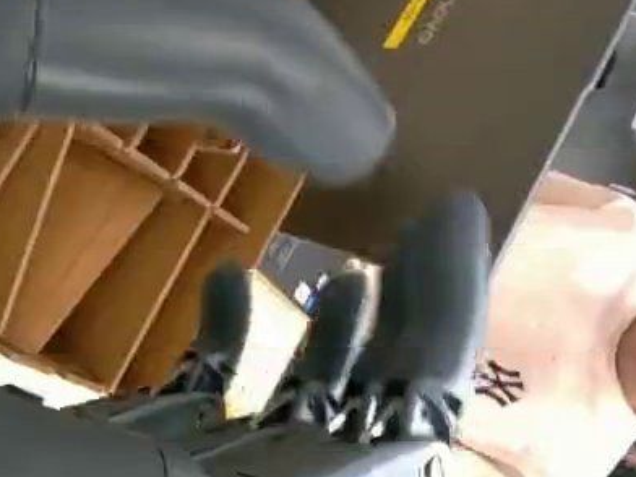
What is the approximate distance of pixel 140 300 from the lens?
348mm

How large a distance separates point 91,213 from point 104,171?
0.83 inches

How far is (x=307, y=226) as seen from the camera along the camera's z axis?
0.422m

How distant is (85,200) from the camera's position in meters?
0.347

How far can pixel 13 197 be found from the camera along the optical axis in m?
0.317

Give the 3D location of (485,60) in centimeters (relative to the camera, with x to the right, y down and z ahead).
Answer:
(9.9, -10.3, 41.3)

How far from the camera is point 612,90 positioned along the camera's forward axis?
109.72 inches

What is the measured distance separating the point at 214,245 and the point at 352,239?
0.079 metres

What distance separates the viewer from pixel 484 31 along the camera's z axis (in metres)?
0.425

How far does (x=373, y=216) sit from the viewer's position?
1.308 feet

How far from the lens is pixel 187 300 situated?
1.202ft

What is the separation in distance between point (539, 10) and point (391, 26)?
0.103 metres

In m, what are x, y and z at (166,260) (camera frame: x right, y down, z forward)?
(-0.073, 0.012, 0.352)

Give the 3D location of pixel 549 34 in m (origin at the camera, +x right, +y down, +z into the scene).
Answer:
(0.131, -0.114, 0.395)

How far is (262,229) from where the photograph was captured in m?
0.368
